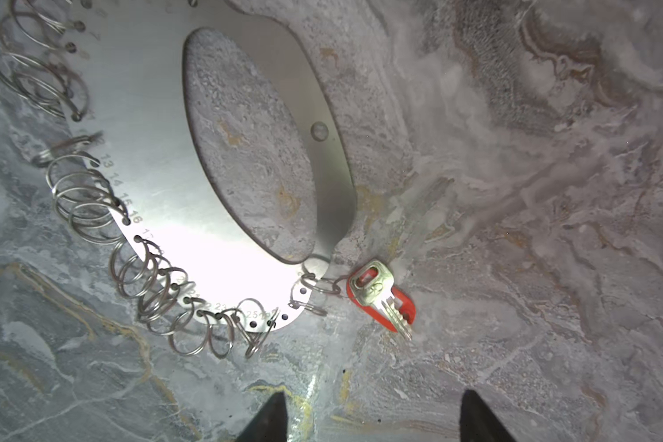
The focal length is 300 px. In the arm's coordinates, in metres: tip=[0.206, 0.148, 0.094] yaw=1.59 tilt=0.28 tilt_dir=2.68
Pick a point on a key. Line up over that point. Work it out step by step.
Key: pixel (374, 293)
Where the gripper would land: (349, 293)
Gap right in the picture ≈ 0.015 m
Gap up in the picture ≈ 0.000 m
Picture right, in the arm's axes = (cos(yaw), sin(yaw)) = (cos(1.59), sin(1.59)) = (-0.019, 1.000)
Picture up, in the arm's axes = (-sin(yaw), cos(yaw)) = (-1.000, -0.019)
Move = gap right · picture right + gap up · picture up = 0.015 · (-0.019, 1.000) + 0.000 · (-1.000, -0.019) = (0.000, 0.015) m
Target = tip + move = (0.206, 0.148) + (0.000, 0.015) = (0.206, 0.163) m
Distance to move = √(0.000² + 0.015²) = 0.015 m
Lined up to begin with (within 0.02 m)? 0.015 < 0.02, so yes
